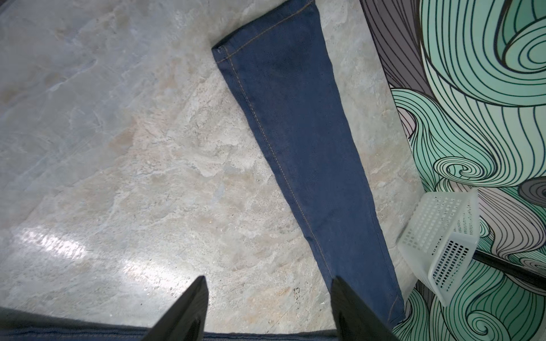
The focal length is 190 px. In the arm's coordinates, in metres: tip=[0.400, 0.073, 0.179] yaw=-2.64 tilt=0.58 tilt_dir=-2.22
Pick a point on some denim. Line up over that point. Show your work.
Denim: at (273, 64)
Spot straight below the gripper: (199, 187)
Gap right in the image ≈ 0.106 m
Gap up in the image ≈ 0.141 m
Image right, in the arm's axes = (cos(yaw), sin(yaw)) = (cos(-2.64), sin(-2.64)) = (-0.877, -0.481)
Image up, in the arm's axes = (-sin(yaw), cos(yaw)) = (0.481, -0.877)
Move = gap right × image right + gap up × image up = 0.106 × (-0.877, -0.481) + 0.141 × (0.481, -0.877) = (-0.025, -0.175) m
New position = tip + move = (0.400, 0.073) + (-0.025, -0.175) = (0.375, -0.102) m
Length of the move = √((-0.025)² + (-0.175)²) = 0.177 m
Lined up to begin with (within 0.02 m)? 0.177 ≥ 0.02, so no
